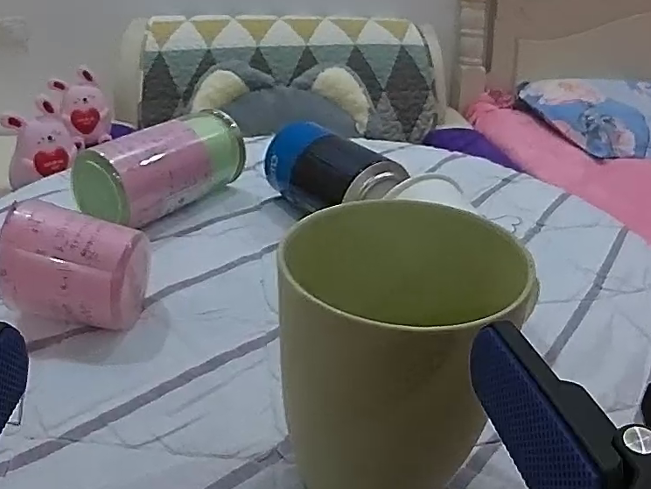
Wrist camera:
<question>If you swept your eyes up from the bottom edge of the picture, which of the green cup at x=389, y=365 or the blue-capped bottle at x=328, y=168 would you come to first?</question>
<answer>the green cup</answer>
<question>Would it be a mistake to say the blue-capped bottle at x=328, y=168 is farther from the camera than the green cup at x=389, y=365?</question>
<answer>no</answer>
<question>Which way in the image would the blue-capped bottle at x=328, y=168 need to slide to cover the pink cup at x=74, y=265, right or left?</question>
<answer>left</answer>
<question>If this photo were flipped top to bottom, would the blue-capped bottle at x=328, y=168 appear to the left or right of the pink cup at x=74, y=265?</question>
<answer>right</answer>
